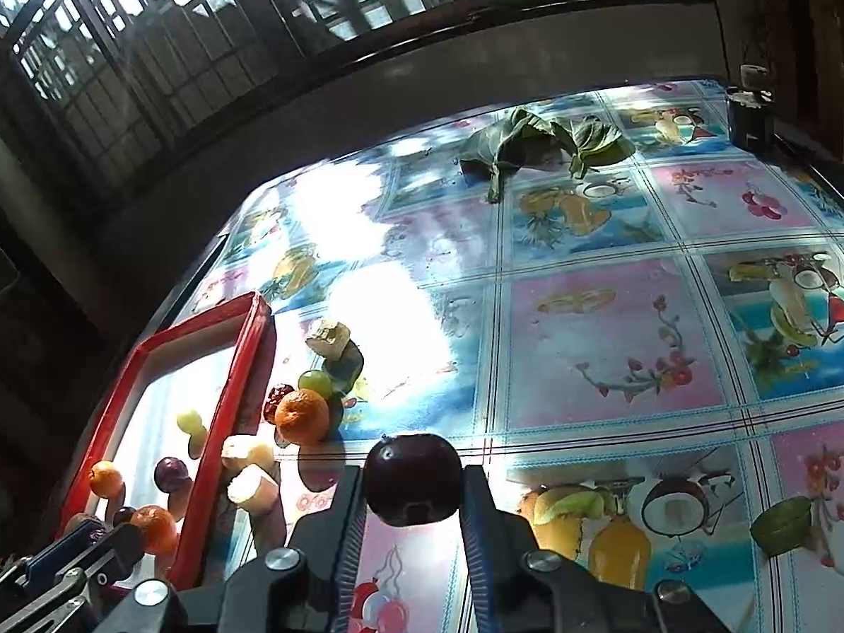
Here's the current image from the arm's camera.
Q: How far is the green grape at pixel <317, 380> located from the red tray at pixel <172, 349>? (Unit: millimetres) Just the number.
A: 266
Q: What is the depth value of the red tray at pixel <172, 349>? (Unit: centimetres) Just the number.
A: 45.2
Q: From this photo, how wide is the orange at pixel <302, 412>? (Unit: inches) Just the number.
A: 1.4
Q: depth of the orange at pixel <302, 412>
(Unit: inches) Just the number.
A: 10.4
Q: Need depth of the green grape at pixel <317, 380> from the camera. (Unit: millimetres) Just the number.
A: 294
